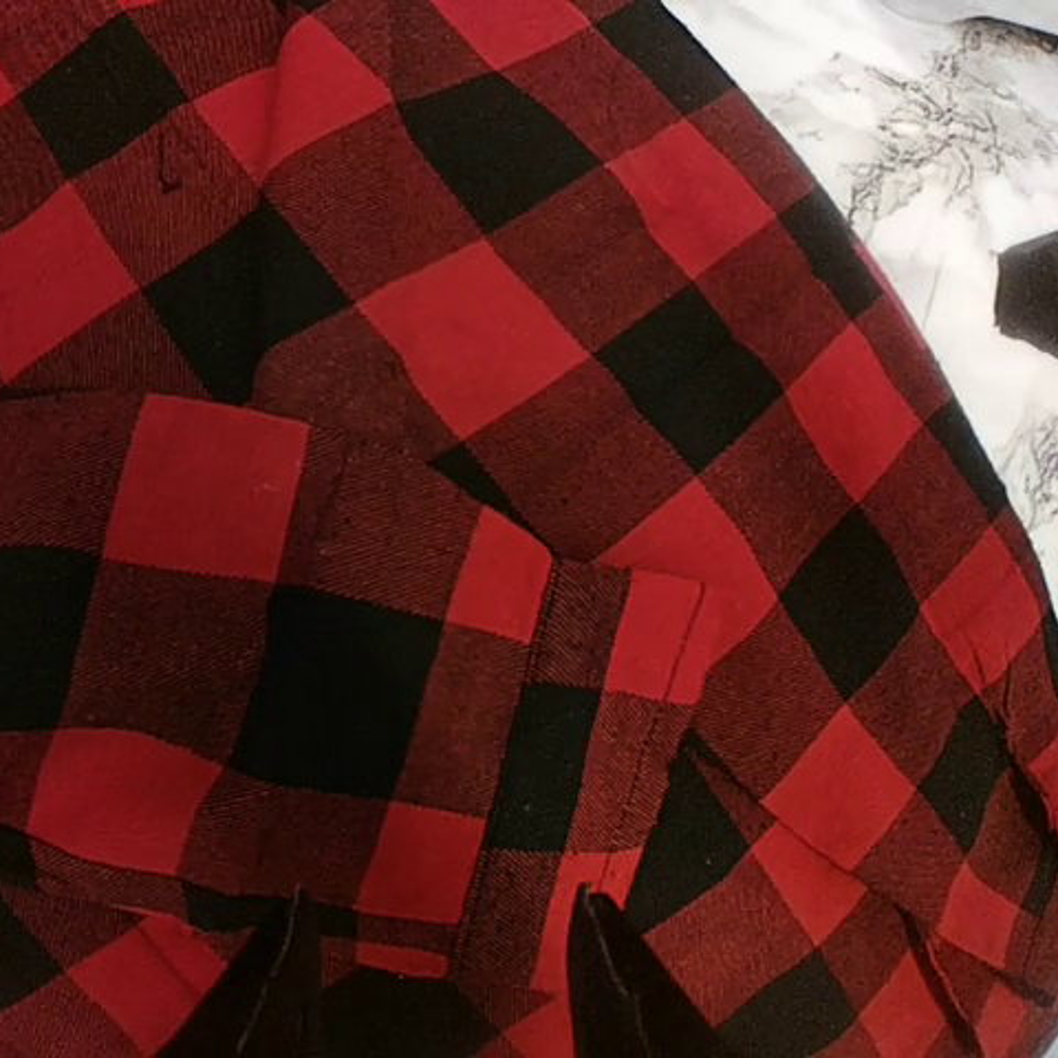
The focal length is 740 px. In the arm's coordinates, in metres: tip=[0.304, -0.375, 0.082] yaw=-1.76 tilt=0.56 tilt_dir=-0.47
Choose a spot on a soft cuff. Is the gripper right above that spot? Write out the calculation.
Soft cuff: at (589, 662)
Going straight down, the gripper lands at: (400, 827)
Error right in the picture ≈ 0.040 m
Error up in the picture ≈ 0.033 m
Picture right, in the arm's axes = (cos(yaw), sin(yaw)) = (cos(-1.76), sin(-1.76)) = (-0.188, -0.982)
Picture up, in the arm's axes = (-sin(yaw), cos(yaw)) = (0.982, -0.188)
Move = error right * picture right + error up * picture up = 0.040 * (-0.188, -0.982) + 0.033 * (0.982, -0.188) = (0.025, -0.045) m
Target = tip + move = (0.304, -0.375) + (0.025, -0.045) = (0.329, -0.420) m
Length of the move = sqrt(0.025^2 + (-0.045)^2) = 0.051 m
Lined up (within 0.02 m)? 0.051 >= 0.02, so no
